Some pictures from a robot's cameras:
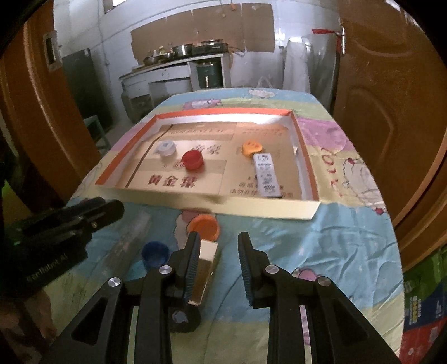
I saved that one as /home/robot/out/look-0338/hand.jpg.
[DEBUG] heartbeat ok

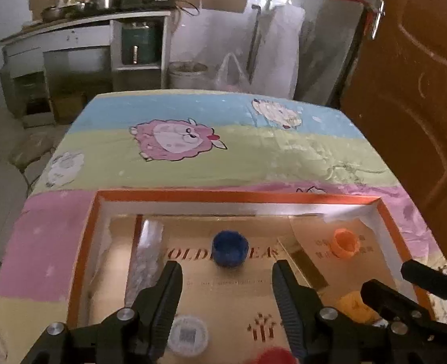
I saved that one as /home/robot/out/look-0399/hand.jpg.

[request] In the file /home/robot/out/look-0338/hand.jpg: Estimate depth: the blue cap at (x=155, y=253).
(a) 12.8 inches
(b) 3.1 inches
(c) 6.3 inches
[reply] (c) 6.3 inches
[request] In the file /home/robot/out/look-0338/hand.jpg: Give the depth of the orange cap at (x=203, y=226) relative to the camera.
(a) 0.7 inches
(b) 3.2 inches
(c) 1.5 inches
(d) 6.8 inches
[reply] (d) 6.8 inches
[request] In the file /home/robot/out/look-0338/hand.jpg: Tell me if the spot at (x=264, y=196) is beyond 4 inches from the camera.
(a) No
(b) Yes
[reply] (b) Yes
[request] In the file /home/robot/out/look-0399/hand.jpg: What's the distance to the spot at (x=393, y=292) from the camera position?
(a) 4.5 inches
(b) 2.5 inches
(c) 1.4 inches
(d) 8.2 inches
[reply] (a) 4.5 inches
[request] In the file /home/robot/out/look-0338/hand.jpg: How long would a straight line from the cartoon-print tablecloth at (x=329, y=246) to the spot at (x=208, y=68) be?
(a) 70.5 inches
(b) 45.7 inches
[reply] (a) 70.5 inches
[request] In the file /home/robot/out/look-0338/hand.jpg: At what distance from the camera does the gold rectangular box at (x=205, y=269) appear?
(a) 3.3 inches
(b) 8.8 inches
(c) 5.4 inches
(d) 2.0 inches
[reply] (c) 5.4 inches
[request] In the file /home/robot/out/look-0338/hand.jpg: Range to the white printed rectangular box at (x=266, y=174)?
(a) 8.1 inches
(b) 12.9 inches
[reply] (a) 8.1 inches
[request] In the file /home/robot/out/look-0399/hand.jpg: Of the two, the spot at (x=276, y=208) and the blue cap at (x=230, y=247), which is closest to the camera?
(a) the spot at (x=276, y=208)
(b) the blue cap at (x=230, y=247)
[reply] (b) the blue cap at (x=230, y=247)
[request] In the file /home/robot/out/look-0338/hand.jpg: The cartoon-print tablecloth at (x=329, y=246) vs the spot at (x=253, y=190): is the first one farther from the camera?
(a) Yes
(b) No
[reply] (b) No
